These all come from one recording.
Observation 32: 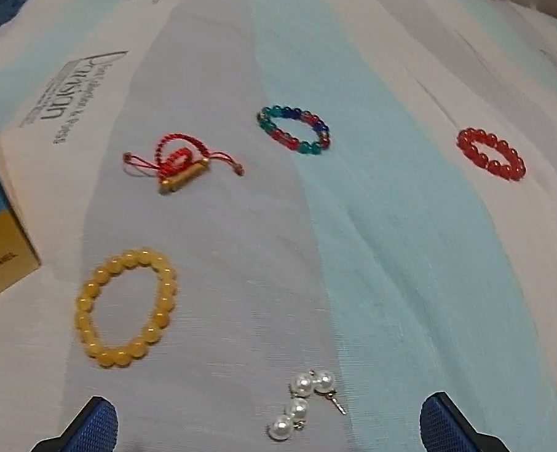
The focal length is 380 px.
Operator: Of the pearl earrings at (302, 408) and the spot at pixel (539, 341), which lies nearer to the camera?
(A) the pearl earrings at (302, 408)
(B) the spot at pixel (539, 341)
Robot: (A) the pearl earrings at (302, 408)
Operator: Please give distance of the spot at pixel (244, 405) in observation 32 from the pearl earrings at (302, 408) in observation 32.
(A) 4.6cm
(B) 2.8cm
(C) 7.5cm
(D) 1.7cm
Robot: (B) 2.8cm
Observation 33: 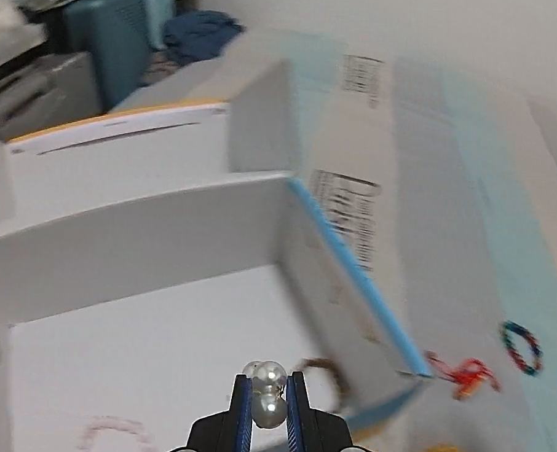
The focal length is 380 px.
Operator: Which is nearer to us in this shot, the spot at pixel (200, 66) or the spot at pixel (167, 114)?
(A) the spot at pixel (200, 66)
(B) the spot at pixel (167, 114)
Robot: (B) the spot at pixel (167, 114)
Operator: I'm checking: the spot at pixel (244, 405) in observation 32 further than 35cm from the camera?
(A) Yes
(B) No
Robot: (B) No
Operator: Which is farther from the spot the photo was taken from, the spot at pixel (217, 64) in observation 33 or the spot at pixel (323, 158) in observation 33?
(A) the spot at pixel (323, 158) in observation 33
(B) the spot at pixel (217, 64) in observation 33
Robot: (B) the spot at pixel (217, 64) in observation 33
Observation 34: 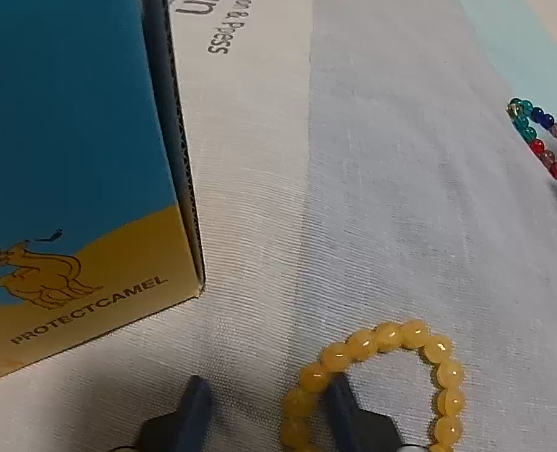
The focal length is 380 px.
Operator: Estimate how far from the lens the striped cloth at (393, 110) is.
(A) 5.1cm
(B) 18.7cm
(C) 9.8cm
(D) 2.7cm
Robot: (B) 18.7cm
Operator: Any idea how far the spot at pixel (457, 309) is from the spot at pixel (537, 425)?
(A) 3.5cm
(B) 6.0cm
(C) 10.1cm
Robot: (B) 6.0cm
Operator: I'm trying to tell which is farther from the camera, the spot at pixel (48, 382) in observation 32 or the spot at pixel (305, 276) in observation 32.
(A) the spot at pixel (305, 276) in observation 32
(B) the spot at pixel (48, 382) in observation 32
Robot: (A) the spot at pixel (305, 276) in observation 32
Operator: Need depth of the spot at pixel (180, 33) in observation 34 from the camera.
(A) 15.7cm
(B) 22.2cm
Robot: (B) 22.2cm
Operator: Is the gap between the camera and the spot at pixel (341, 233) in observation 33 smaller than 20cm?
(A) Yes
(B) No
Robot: (B) No
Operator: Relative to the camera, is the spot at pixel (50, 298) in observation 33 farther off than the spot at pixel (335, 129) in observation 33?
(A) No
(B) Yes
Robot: (A) No
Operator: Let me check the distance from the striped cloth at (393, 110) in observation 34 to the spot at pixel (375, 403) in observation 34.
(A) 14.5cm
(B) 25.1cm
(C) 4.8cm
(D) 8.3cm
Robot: (A) 14.5cm
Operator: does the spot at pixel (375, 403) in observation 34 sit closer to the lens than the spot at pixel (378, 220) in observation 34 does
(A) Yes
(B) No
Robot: (A) Yes
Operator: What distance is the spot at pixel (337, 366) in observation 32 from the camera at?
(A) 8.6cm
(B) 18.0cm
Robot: (B) 18.0cm
